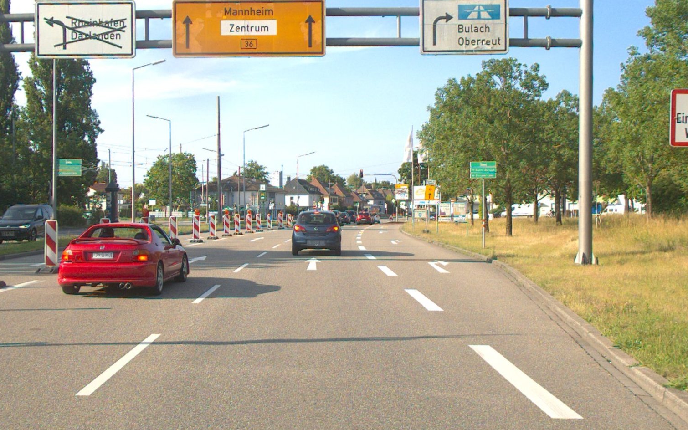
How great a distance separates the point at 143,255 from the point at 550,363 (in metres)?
6.91

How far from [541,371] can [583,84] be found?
14789 millimetres

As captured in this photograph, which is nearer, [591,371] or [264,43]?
[591,371]

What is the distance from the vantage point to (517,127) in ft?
137

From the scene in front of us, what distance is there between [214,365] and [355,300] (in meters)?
5.41

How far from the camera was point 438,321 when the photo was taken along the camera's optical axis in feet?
33.9

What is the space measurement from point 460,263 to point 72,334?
14536 mm

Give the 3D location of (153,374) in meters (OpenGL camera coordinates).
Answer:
(-1.76, -1.40, -6.74)

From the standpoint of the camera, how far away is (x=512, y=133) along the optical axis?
41.5 metres

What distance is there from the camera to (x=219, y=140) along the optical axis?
6231cm

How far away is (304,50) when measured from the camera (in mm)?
20095

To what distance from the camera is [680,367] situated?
701cm

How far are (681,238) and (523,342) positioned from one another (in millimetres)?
17724

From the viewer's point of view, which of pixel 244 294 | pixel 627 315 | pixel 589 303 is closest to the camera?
pixel 627 315

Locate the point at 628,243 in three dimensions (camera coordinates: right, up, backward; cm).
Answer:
(994, -96, -2616)

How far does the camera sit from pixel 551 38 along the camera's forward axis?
20.3 m

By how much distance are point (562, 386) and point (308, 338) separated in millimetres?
3246

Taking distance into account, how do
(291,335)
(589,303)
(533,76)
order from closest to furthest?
(291,335)
(589,303)
(533,76)

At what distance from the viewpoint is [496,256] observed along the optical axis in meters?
23.5

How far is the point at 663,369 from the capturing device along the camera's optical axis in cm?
700

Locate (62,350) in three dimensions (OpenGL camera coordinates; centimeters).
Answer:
(-301, -138, -775)

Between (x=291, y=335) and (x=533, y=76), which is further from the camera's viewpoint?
(x=533, y=76)

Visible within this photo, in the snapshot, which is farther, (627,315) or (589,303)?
(589,303)
